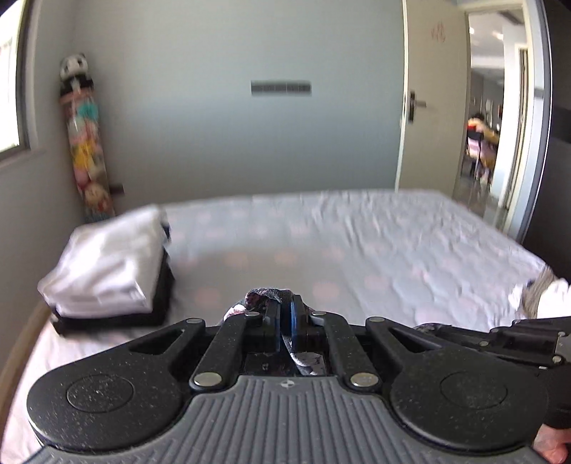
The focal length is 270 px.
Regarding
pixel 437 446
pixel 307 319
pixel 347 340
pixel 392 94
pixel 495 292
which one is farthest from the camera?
pixel 392 94

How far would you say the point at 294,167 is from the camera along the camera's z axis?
186.5 cm

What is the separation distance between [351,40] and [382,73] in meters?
0.33

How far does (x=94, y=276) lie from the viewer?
15.51 inches

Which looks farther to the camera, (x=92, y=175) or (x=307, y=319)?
(x=92, y=175)

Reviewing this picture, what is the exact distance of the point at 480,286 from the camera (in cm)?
56.7

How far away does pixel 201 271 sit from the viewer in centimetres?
67.9

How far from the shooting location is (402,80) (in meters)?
1.59

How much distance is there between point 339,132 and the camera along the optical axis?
5.824ft

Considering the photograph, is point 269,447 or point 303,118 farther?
point 303,118

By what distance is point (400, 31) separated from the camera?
138.0 centimetres

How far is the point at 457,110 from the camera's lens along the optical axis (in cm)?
163.3

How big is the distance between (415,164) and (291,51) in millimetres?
1236

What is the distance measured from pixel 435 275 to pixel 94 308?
796 mm

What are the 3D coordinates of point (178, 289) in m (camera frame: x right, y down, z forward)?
(-0.261, 0.113, 0.618)

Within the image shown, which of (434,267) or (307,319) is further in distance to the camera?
(434,267)

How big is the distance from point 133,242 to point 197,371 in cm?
50.6

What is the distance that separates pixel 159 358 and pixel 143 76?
2.00 metres

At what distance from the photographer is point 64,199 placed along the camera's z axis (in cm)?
133.5

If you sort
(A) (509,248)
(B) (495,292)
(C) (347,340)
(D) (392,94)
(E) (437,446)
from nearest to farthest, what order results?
(E) (437,446) → (C) (347,340) → (B) (495,292) → (A) (509,248) → (D) (392,94)

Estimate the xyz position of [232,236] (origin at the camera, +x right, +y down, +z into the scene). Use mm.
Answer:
(-164, -24, 836)

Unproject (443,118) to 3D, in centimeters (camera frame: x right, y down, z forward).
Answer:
(123.6, -97.6, 165.8)

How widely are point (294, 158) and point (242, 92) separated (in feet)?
1.97
